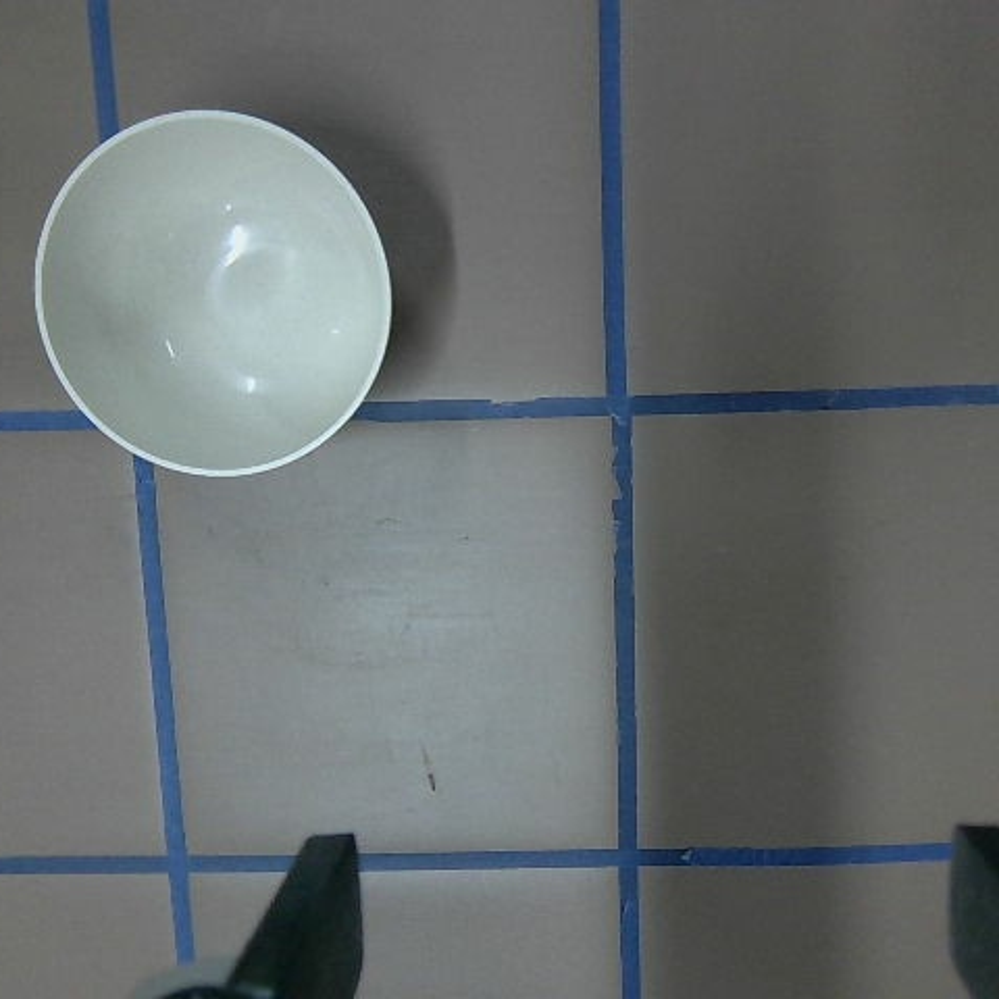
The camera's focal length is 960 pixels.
the bowl seen at (215, 300) horizontal side vs hand: left
remaining TCP advance to the bowl seen at (215, 300): 32.1 centimeters
Up/down (gripper camera) from the tool axis to the bowl seen at (215, 300): up
